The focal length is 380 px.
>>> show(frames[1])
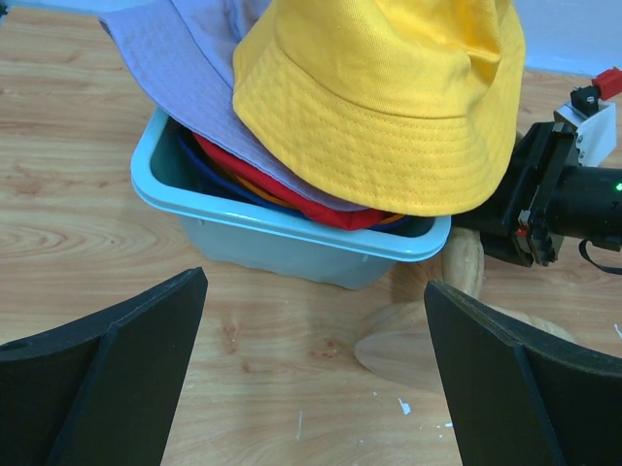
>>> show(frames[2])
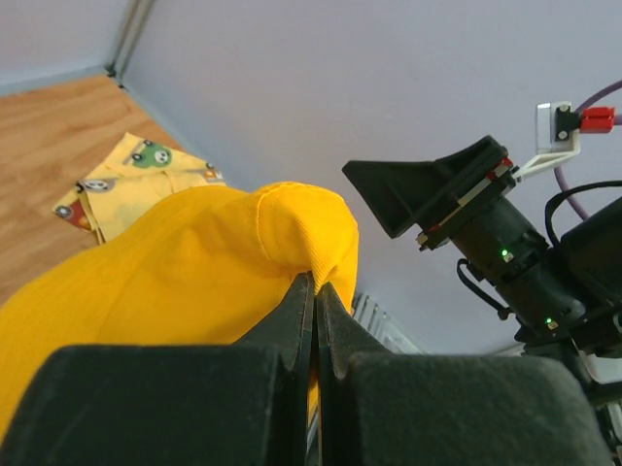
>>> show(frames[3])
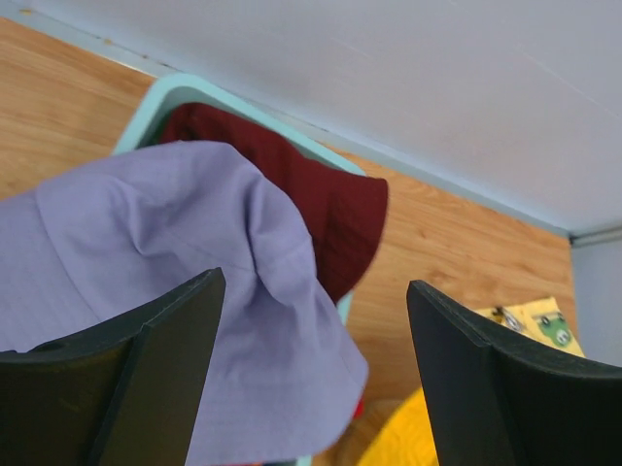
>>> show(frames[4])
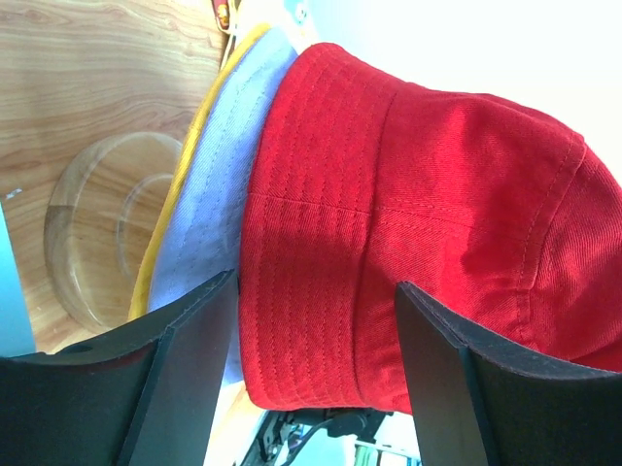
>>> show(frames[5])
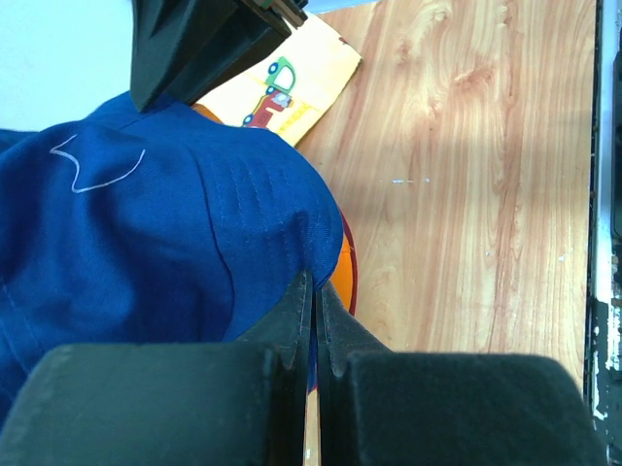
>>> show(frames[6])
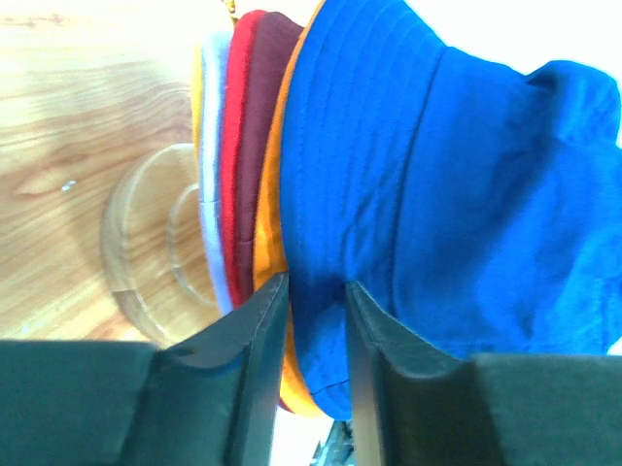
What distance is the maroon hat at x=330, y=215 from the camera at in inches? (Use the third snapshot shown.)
12.9
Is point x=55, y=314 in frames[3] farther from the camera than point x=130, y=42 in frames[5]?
no
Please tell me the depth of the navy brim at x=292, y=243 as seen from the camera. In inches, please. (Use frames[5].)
5.7
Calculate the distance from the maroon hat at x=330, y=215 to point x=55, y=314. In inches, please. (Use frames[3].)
8.2
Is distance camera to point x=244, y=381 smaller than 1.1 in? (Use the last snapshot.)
no
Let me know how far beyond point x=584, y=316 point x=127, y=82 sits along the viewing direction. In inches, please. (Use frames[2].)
20.8
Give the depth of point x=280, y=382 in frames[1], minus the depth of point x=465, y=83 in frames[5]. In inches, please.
-4.1
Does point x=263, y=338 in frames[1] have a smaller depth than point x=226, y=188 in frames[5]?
no
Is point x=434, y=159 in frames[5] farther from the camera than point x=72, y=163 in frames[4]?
yes
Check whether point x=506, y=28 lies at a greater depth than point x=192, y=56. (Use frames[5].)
yes
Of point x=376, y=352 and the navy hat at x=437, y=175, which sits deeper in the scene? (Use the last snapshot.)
navy hat at x=437, y=175
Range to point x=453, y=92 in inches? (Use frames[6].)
5.9
